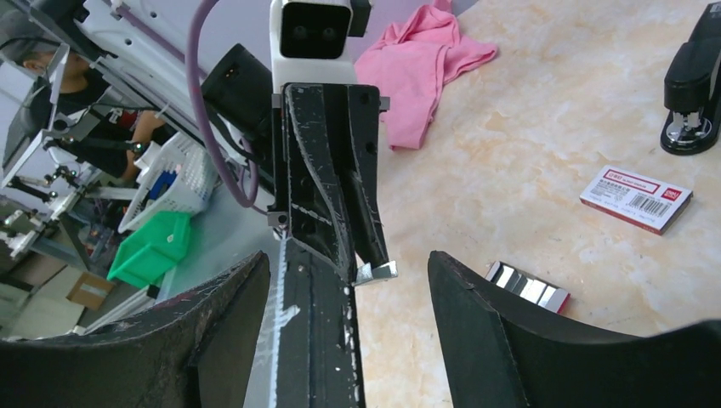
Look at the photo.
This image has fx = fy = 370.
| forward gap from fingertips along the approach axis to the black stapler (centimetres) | 16.0 |
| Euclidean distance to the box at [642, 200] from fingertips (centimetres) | 27.8 |
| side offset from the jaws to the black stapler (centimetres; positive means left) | -24.8 |
